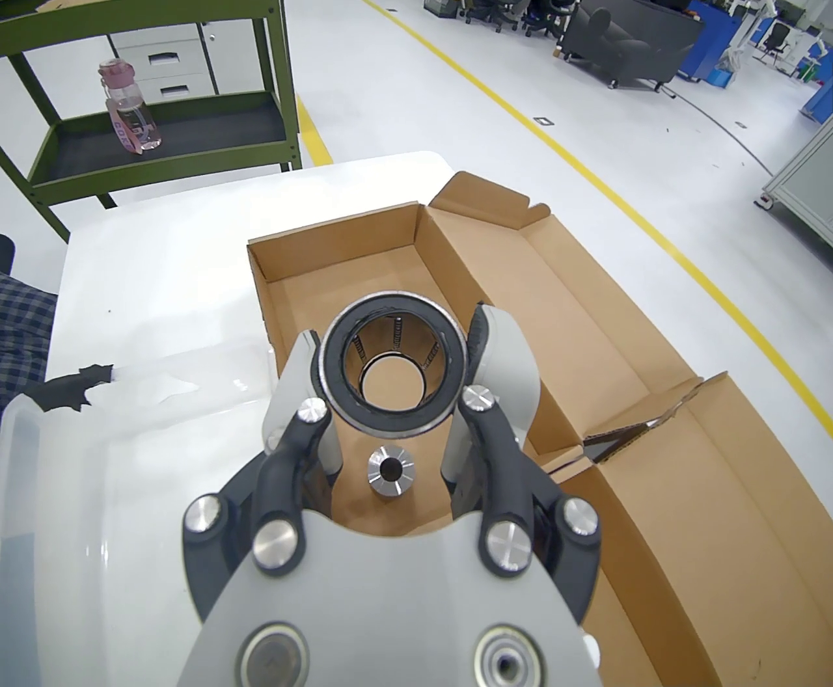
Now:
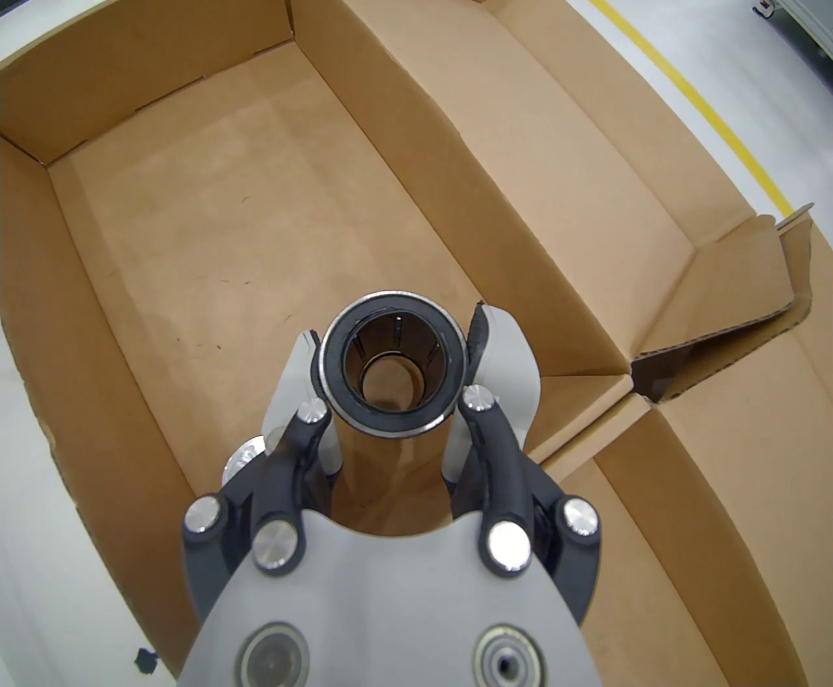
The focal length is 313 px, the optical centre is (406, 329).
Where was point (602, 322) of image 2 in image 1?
[567, 417]
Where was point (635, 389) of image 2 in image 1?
[584, 454]
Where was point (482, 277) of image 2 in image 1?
hidden
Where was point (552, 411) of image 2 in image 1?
[539, 462]
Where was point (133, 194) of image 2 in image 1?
[316, 310]
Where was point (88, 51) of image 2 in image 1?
[318, 237]
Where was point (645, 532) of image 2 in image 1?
[607, 579]
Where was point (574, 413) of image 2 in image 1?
[549, 460]
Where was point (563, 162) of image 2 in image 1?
[556, 333]
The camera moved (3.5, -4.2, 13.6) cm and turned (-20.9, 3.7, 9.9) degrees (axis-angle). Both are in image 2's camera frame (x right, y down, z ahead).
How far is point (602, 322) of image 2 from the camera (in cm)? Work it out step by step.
Same point in image 1: (567, 417)
Lens distortion: small
Without the rotation = (567, 417) rotated by (20.9, -3.7, -9.9) degrees = (542, 274)
Disparity in x = 542 − 602 = -60 px
Pixels from centre = 542 − 406 = 136 px
Depth = (focal length × move right − pixels from centre × move ahead) ÷ disparity = (313 × 3.5 − 136 × 13.6) ÷ (-60) = (1095.5 − 1849.6) ÷ (-60) = -754.1 ÷ (-60) = 12.6 cm
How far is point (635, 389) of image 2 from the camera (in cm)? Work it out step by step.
Same point in image 1: (584, 454)
Lens distortion: too large to triangulate
Estimated depth ≈ 12.4 cm
